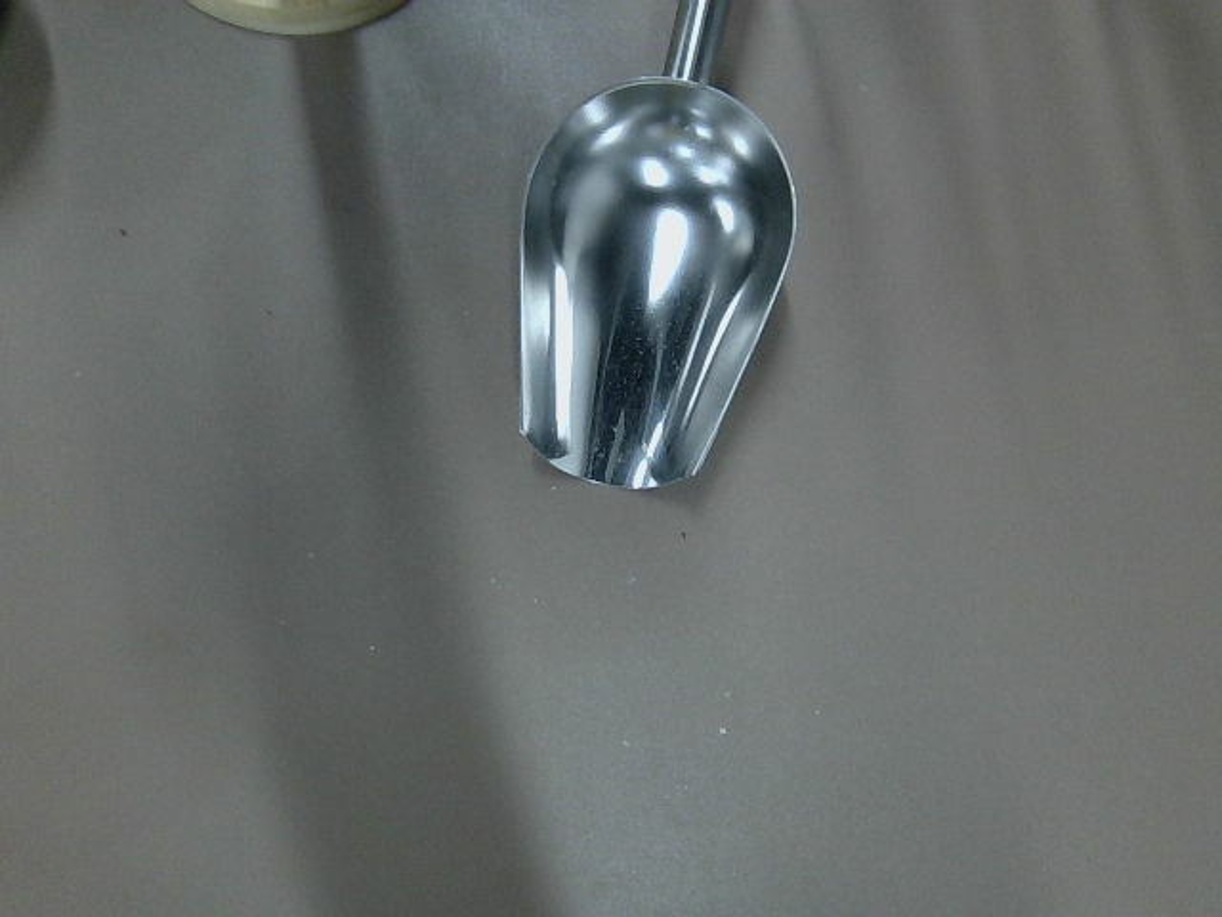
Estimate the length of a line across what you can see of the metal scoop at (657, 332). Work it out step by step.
Real size ≈ 14.9 cm
Endpoints: (657, 77), (657, 486)
Size in the image = 486 - 77 = 409 px
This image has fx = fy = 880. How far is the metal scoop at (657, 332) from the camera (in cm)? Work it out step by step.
Depth = focal length * real size / size in the image = 880 * 14.9 / 409 = 32.1 cm
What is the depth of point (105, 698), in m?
0.346
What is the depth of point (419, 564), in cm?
34.9
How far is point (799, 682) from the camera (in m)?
0.352
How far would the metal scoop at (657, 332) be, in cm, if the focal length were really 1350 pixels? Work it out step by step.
Depth = focal length * real size / size in the image = 1350 * 14.9 / 409 = 49.2 cm
